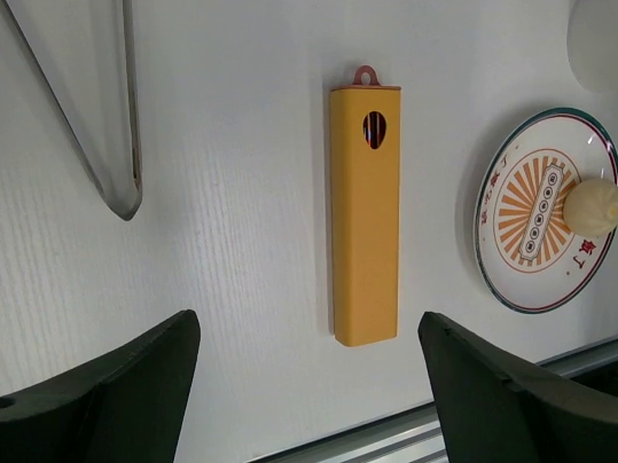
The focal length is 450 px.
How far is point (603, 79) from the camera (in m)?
0.416
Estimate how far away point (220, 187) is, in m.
0.316
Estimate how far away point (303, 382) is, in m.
0.379
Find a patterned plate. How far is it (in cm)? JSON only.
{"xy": [537, 264], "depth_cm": 46.1}
